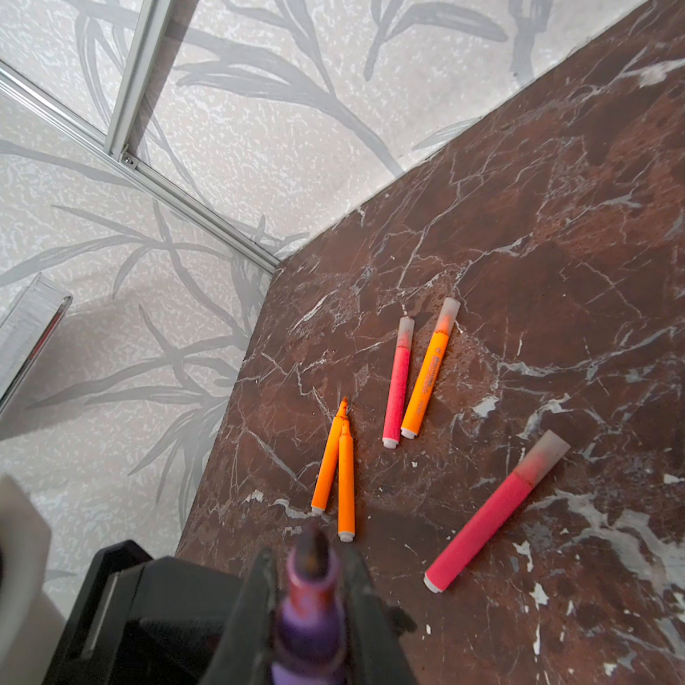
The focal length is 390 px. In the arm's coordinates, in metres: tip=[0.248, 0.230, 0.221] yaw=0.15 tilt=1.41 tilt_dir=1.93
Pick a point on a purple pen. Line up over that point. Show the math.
Purple pen: pixel (308, 629)
Going straight down, the gripper lands at: (299, 566)
Gap right in the picture ≈ 0.018 m
Gap up in the picture ≈ -0.018 m
Picture right, in the arm's axes = (cos(yaw), sin(yaw)) = (cos(0.15), sin(0.15)) = (0.989, 0.149)
Picture up, in the arm's axes = (-sin(yaw), cos(yaw)) = (-0.149, 0.989)
Move = gap right · picture right + gap up · picture up = 0.018 · (0.989, 0.149) + (-0.018) · (-0.149, 0.989) = (0.020, -0.015) m
Target = tip + move = (0.248, 0.230) + (0.020, -0.015) = (0.268, 0.215) m
Distance to move = √(0.020² + (-0.015)²) = 0.025 m
Lined up before moving (within 0.02 m)? 0.025 ≥ 0.02, so no
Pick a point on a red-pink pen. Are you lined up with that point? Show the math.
Red-pink pen: pixel (552, 448)
Going straight down, the gripper lands at: (299, 566)
Gap right in the picture ≈ 0.014 m
Gap up in the picture ≈ 0.107 m
Picture right, in the arm's axes = (cos(yaw), sin(yaw)) = (cos(0.15), sin(0.15)) = (0.989, 0.149)
Picture up, in the arm's axes = (-sin(yaw), cos(yaw)) = (-0.149, 0.989)
Move = gap right · picture right + gap up · picture up = 0.014 · (0.989, 0.149) + 0.107 · (-0.149, 0.989) = (-0.002, 0.108) m
Target = tip + move = (0.248, 0.230) + (-0.002, 0.108) = (0.246, 0.338) m
Distance to move = √((-0.002)² + 0.108²) = 0.108 m
Lined up (within 0.02 m)? 0.108 ≥ 0.02, so no
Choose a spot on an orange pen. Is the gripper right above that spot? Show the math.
Orange pen: pixel (327, 469)
Going straight down, the gripper lands at: (299, 566)
Gap right in the picture ≈ -0.193 m, ignoring height (the point only appears right of the landing spot because of the viewpoint)
Gap up in the picture ≈ 0.192 m
Picture right, in the arm's axes = (cos(yaw), sin(yaw)) = (cos(0.15), sin(0.15)) = (0.989, 0.149)
Picture up, in the arm's axes = (-sin(yaw), cos(yaw)) = (-0.149, 0.989)
Move = gap right · picture right + gap up · picture up = -0.193 · (0.989, 0.149) + 0.192 · (-0.149, 0.989) = (-0.219, 0.161) m
Target = tip + move = (0.248, 0.230) + (-0.219, 0.161) = (0.029, 0.391) m
Distance to move = √((-0.219)² + 0.161²) = 0.272 m
Lined up (within 0.02 m)? 0.272 ≥ 0.02, so no
